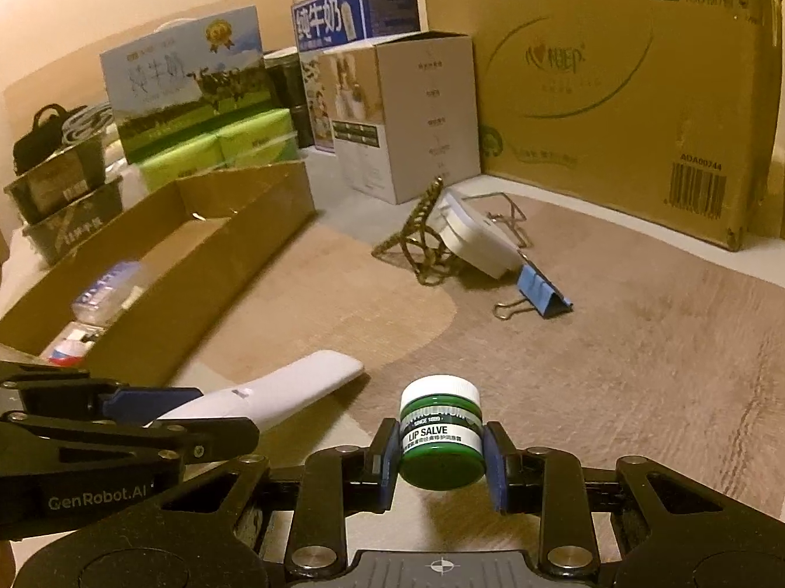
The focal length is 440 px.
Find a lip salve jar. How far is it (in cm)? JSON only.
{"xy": [442, 430], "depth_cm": 12.3}
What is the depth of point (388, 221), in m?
0.427
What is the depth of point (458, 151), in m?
0.477
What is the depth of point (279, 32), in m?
1.507
